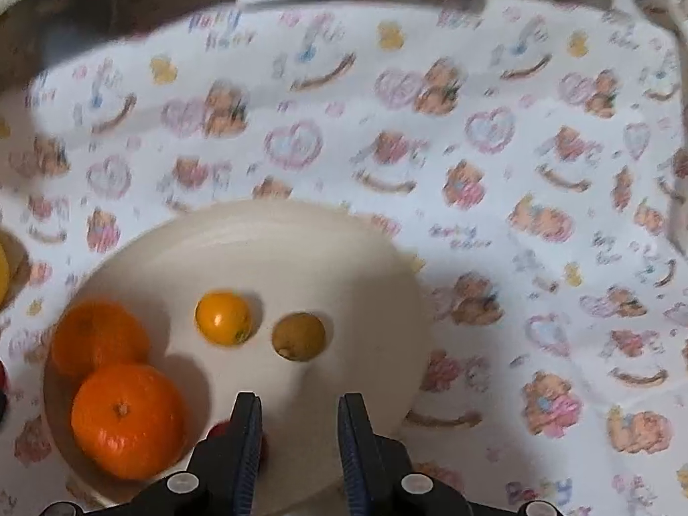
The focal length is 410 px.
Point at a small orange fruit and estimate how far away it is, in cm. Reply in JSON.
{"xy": [223, 317], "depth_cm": 18.9}
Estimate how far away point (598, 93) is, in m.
0.20
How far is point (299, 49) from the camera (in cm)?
20.0
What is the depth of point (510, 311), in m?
0.20
